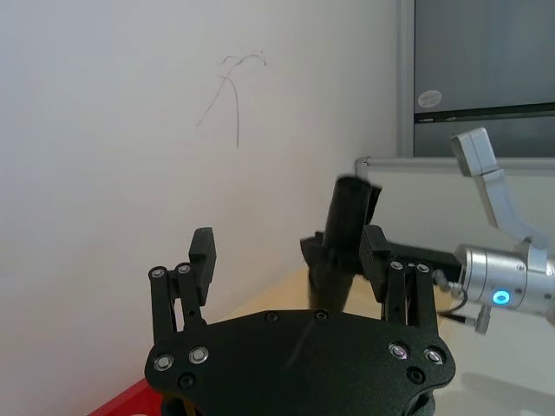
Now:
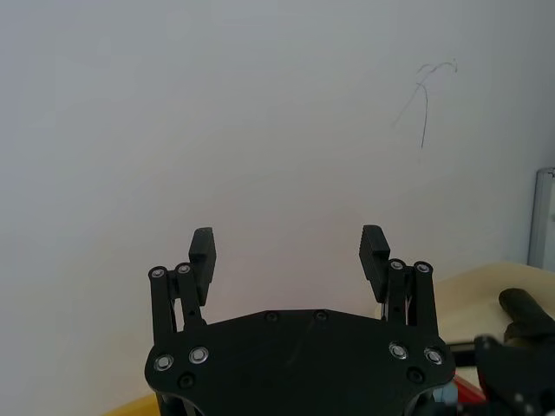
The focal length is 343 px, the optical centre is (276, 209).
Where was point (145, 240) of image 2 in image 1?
out of view
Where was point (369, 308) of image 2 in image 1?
hidden
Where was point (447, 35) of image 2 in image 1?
[249, 24]
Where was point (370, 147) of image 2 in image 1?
[174, 150]
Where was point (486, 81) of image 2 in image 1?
[298, 75]
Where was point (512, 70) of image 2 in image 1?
[320, 66]
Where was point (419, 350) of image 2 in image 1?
on the gripper
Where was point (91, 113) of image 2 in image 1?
out of view
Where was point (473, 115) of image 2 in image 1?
[288, 110]
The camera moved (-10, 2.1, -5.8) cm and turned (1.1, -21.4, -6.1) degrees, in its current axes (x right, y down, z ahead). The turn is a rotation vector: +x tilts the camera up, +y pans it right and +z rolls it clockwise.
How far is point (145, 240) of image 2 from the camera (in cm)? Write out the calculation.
In image 1: out of view, so can't triangulate
Depth ≈ 39.0 cm
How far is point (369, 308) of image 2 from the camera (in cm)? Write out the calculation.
In image 1: hidden, so can't triangulate
Depth ≈ 60.3 cm
